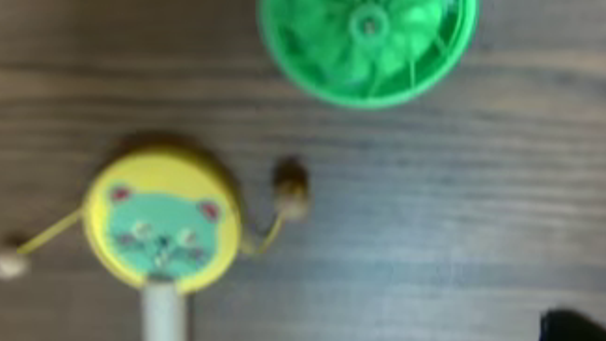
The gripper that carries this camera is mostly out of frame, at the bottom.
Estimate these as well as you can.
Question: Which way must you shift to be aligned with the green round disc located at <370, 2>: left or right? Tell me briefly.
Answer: Right, as far as I can tell.

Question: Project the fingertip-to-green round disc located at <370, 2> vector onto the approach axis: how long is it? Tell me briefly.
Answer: 6.8 cm or so.

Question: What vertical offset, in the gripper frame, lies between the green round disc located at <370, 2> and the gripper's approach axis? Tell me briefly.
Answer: A correction of 3.3 cm up.

